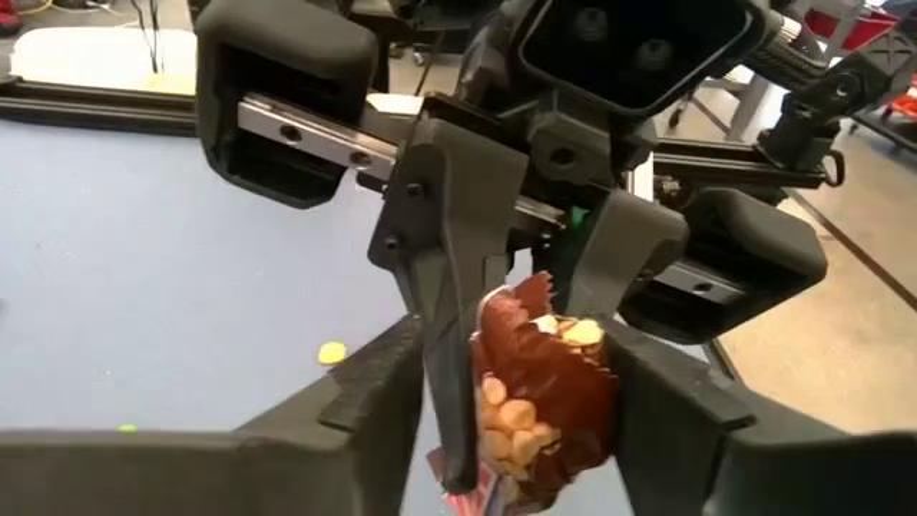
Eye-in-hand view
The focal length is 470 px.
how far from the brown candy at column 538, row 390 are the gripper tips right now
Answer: Roughly 2.3 centimeters.
